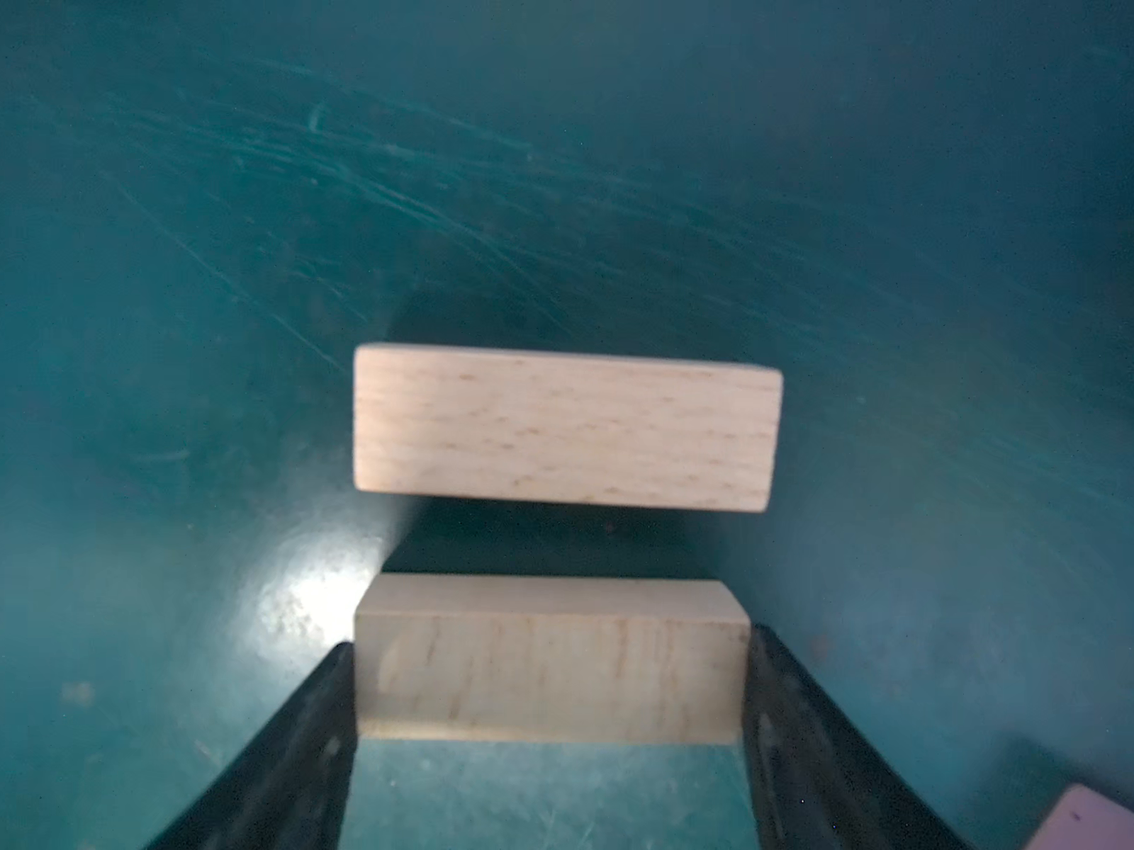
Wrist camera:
Tell me if the pale bare-wood rectangular block at pixel column 481, row 423 would slide into a 0.01 m opening without touching the sides. Write 1 for yes and 0 for no.
Answer: 0
I'm curious how long the pale bare-wood rectangular block at pixel column 481, row 423 is. Use metres.
Answer: 0.074 m
The pale bare-wood rectangular block at pixel column 481, row 423 is how far from the camera? Use metres.
Answer: 0.083 m
